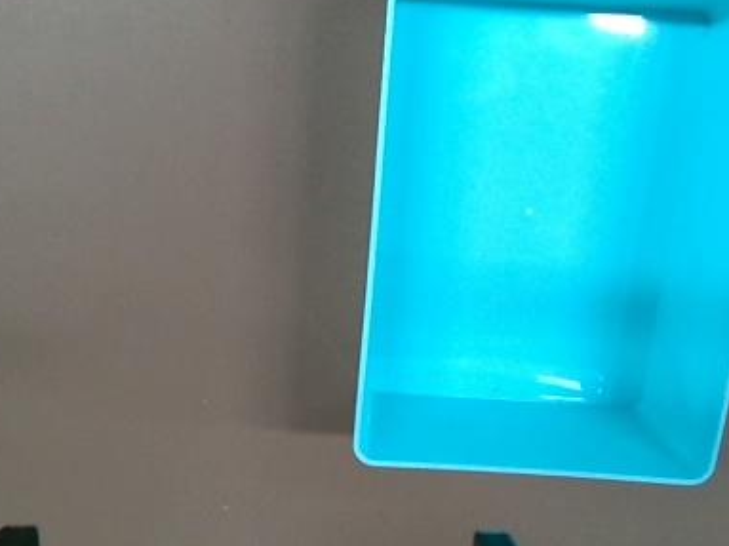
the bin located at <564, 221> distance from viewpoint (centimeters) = 55.7
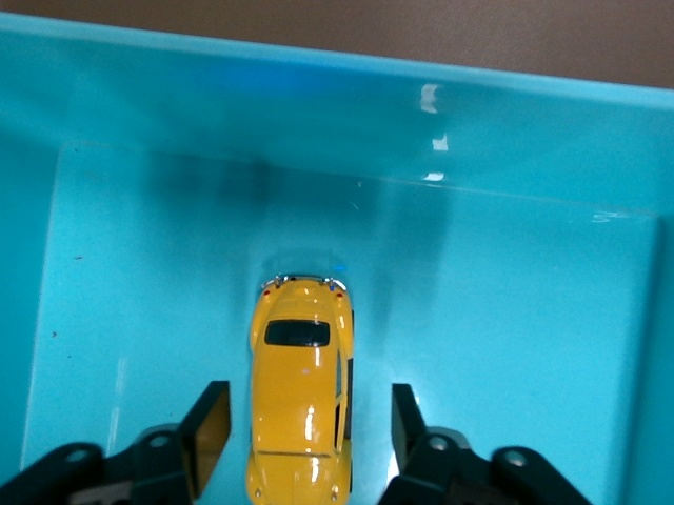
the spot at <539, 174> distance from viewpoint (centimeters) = 16.6
